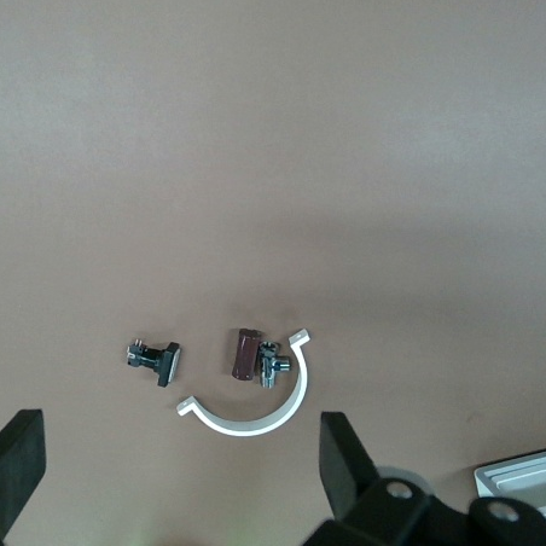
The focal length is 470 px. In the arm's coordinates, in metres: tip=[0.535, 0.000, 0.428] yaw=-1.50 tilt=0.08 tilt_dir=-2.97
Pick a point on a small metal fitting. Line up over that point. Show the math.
Small metal fitting: at (163, 361)
Where the gripper would land: (200, 253)
Offset right in the image: about -0.050 m
Offset up in the image: about -0.135 m
Image right, in the arm's axes = (cos(yaw), sin(yaw)) = (cos(-1.50), sin(-1.50)) = (0.071, -0.997)
Image up, in the arm's axes = (-sin(yaw), cos(yaw)) = (0.997, 0.071)
Move = offset right * image right + offset up * image up = -0.050 * (0.071, -0.997) + (-0.135) * (0.997, 0.071) = (-0.138, 0.040) m
Target = tip + move = (0.535, 0.000) + (-0.138, 0.040) = (0.397, 0.040) m
Distance to move = sqrt((-0.138)^2 + 0.040^2) = 0.144 m
Lined up before moving (within 0.02 m)? 0.144 >= 0.02, so no
